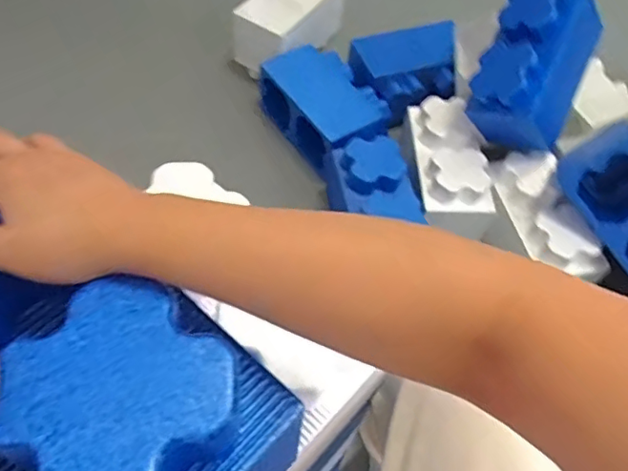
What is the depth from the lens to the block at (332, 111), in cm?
142.6
